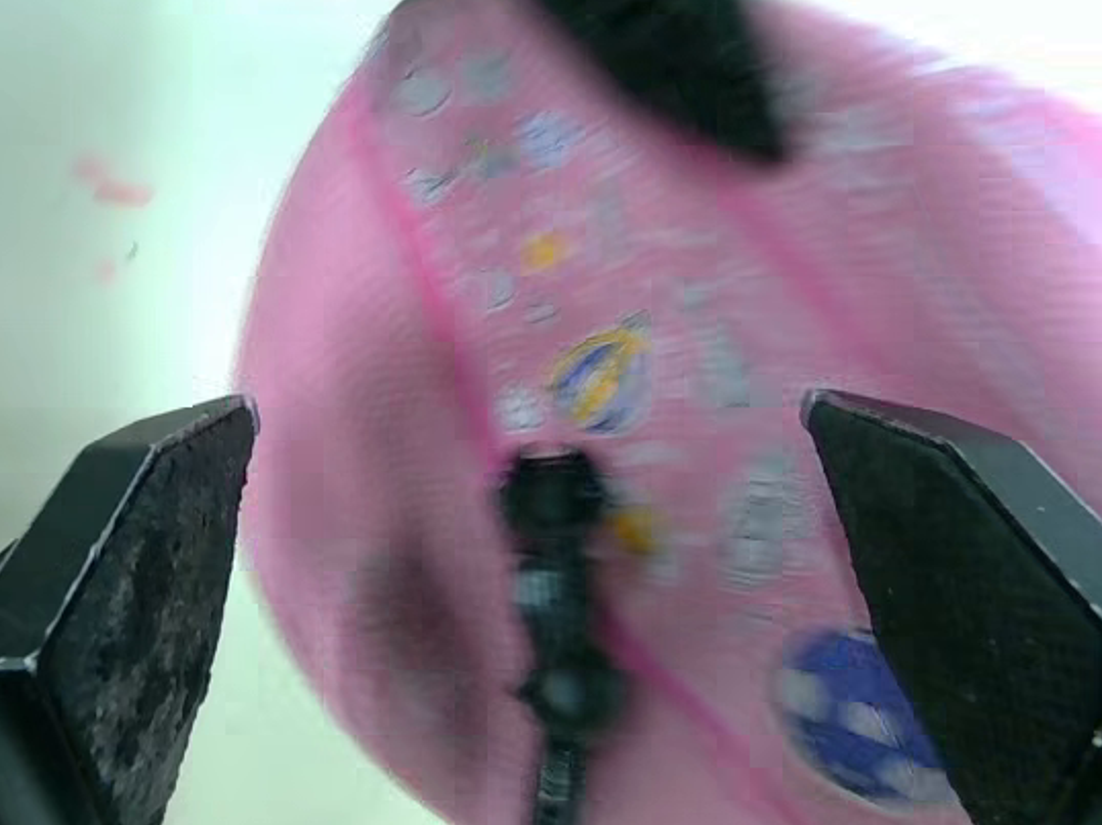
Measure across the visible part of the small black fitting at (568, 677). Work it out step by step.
True size ≈ 4.8 cm
Edges: (553, 453), (577, 802)
Size in the image = √((577 − 553)² + (802 − 453)²) = 350 px
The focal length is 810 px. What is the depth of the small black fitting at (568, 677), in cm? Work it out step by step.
Distance from the camera = focal length × true size ÷ size in the image = 810 × 4.8 ÷ 350 = 11.1 cm
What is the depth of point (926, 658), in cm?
7.6
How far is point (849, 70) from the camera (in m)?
0.11
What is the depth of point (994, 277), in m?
0.10
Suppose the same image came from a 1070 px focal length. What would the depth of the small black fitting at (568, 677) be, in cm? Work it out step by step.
Distance from the camera = focal length × true size ÷ size in the image = 1070 × 4.8 ÷ 350 = 14.7 cm
